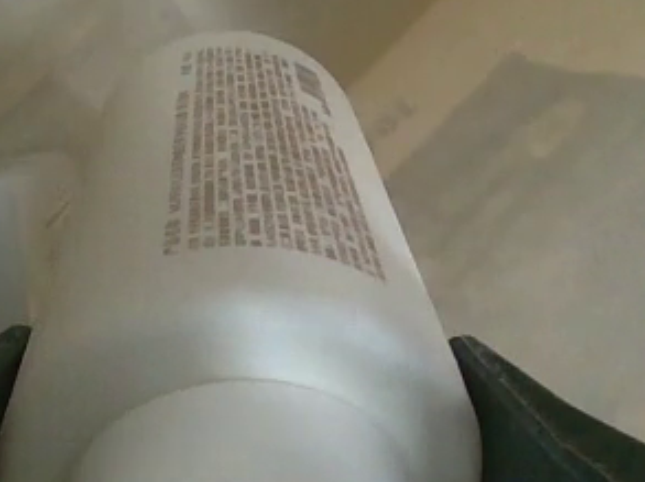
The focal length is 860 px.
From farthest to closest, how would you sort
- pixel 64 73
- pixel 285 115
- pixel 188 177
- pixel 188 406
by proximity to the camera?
pixel 64 73
pixel 285 115
pixel 188 177
pixel 188 406

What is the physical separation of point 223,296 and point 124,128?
72mm

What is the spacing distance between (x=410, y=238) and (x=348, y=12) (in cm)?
10.8

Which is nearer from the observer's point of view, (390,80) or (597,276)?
(597,276)

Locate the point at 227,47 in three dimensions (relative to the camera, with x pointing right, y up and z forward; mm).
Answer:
(-22, 45, 197)

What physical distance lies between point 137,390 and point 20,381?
0.02 meters

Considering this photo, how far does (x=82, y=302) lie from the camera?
114 millimetres

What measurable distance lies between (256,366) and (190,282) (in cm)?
1.5

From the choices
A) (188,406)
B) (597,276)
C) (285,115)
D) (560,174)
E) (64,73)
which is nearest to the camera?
(188,406)

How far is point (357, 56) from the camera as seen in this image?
31.4 centimetres

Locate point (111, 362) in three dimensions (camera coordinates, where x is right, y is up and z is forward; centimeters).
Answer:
(-2.6, -1.5, 10.4)

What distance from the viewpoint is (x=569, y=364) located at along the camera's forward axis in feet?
0.59

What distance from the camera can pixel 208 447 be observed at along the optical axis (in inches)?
3.69

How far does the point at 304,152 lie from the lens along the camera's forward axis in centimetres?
15.2

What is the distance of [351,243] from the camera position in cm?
12.9

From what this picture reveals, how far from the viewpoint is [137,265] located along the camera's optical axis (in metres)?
0.12

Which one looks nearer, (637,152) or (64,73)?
(637,152)

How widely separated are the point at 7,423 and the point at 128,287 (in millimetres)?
25

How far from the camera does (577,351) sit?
0.18 meters

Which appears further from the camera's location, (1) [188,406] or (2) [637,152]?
(2) [637,152]

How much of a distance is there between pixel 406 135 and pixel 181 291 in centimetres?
17.6

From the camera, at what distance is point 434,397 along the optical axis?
11.3 cm

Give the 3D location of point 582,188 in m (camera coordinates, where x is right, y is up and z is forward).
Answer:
(0.061, 0.013, 0.208)
